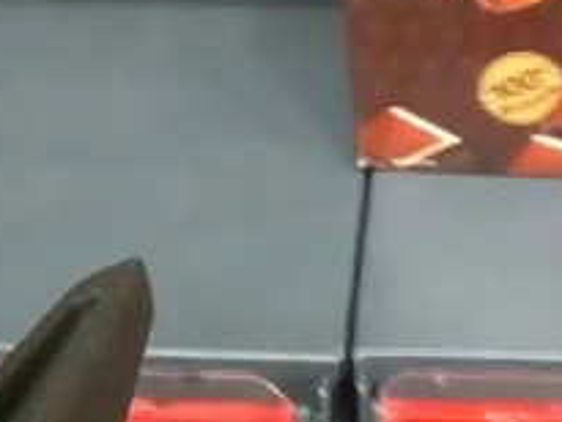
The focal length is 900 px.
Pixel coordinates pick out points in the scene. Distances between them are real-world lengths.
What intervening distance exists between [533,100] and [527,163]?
19mm

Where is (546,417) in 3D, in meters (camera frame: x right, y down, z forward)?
(0.055, 0.043, 0.177)

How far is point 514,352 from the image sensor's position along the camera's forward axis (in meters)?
0.191

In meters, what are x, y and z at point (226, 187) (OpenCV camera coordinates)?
(-0.013, -0.005, 0.239)

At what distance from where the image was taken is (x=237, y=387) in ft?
0.630

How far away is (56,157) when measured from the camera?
254mm

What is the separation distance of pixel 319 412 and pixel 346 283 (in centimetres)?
3.1

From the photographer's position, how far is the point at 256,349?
0.201 metres

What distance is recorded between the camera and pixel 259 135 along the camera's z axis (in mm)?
252

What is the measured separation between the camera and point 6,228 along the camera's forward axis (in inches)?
9.36

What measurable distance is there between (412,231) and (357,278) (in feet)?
0.062

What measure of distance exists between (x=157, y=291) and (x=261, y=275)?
0.024 metres

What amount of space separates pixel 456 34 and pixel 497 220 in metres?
0.047

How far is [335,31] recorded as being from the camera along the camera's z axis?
0.282 meters

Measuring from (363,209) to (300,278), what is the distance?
0.027 metres

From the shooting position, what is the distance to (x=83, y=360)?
0.103 meters

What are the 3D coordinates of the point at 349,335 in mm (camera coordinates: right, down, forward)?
(16, 29, 205)

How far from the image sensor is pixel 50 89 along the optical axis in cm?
27.6
